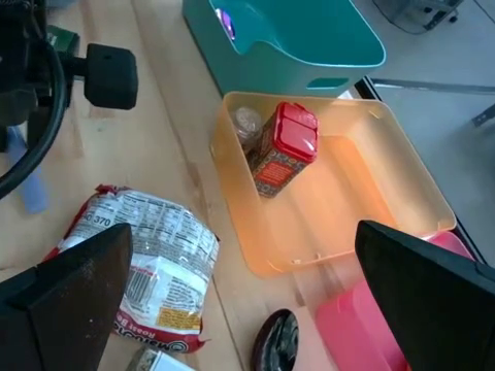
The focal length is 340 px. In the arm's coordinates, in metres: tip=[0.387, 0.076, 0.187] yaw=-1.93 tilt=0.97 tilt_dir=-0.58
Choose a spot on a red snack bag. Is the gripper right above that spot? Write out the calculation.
Red snack bag: at (145, 273)
Where the gripper would land: (165, 327)
Offset right in the image ~ -0.020 m
Offset up in the image ~ 0.035 m
Image right, in the arm's axes = (cos(yaw), sin(yaw)) = (cos(-1.93), sin(-1.93)) = (-0.352, -0.936)
Image up, in the arm's axes = (-sin(yaw), cos(yaw)) = (0.936, -0.352)
Move = offset right * image right + offset up * image up = -0.020 * (-0.352, -0.936) + 0.035 * (0.936, -0.352) = (0.040, 0.006) m
Goal = tip + move = (0.387, 0.076) + (0.040, 0.006) = (0.427, 0.082) m
Length of the move = sqrt(0.040**2 + 0.006**2) = 0.040 m
Lined up (within 0.02 m)? 0.040 >= 0.02, so no
